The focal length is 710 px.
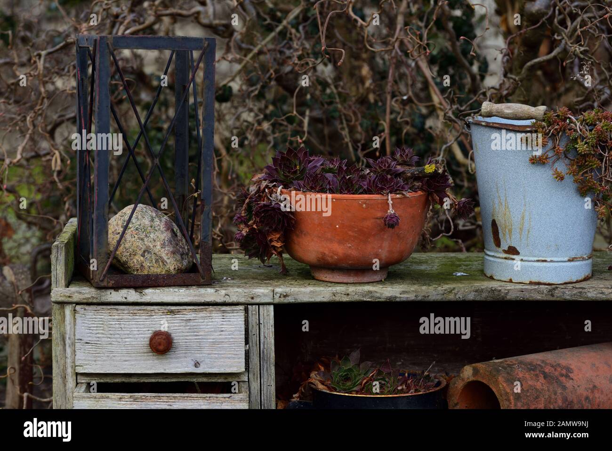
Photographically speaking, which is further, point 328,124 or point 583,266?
point 328,124

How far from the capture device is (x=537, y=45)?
3234 millimetres

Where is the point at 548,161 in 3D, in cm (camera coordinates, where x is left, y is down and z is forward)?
(-70, -18, 206)

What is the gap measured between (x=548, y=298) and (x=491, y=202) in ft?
1.09

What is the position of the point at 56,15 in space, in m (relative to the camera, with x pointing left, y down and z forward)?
(1.37, -1.15, 3.89)

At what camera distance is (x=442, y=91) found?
3564 mm

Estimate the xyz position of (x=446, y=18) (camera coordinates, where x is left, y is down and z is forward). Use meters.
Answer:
(-0.65, -0.96, 3.30)

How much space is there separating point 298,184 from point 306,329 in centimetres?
65

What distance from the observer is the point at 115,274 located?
203 cm

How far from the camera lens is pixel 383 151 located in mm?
3521

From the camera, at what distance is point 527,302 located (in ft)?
8.53

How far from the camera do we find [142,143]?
3.67m

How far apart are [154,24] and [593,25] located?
1.91 m

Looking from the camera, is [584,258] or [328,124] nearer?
[584,258]

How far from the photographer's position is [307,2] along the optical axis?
3406mm

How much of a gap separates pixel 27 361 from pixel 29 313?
0.94ft

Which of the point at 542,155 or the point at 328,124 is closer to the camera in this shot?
the point at 542,155

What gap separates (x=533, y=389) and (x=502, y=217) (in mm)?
517

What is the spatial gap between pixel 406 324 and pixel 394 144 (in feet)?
4.02

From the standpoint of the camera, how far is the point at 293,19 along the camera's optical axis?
11.6 ft

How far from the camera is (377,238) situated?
2059 millimetres
